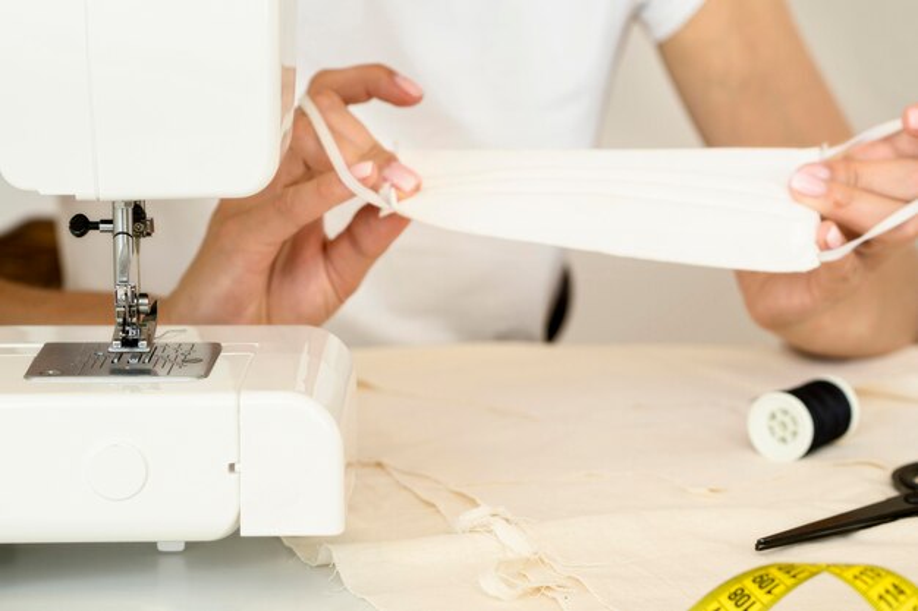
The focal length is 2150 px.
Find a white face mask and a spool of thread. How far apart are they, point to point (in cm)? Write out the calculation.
White face mask: at (626, 202), depth ≈ 88.1 cm
Spool of thread: at (802, 418), depth ≈ 87.6 cm
Offset across the image ≈ 11.3 cm
Depth offset = 88.1 − 87.6 = 0.5 cm
Straight-line distance = √(offset across the image² + depth offset²) = √(11.3² + 0.5²) = 11.3 cm
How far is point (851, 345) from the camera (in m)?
1.012
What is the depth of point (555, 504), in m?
0.822
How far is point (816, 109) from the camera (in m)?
1.092
